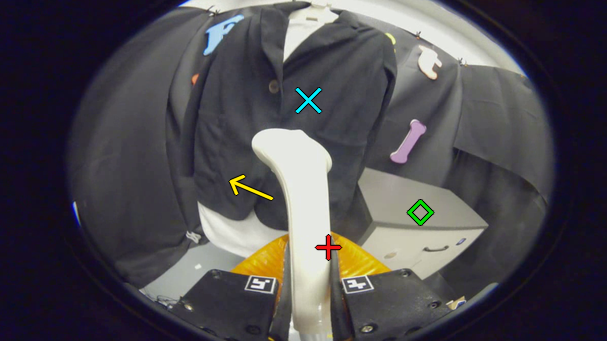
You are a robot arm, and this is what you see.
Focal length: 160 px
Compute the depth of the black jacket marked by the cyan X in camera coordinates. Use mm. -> 259 mm
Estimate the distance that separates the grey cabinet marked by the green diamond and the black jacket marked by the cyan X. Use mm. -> 361 mm
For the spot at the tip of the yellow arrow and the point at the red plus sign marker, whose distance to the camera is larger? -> the spot at the tip of the yellow arrow
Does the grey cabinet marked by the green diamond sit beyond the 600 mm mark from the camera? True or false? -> false
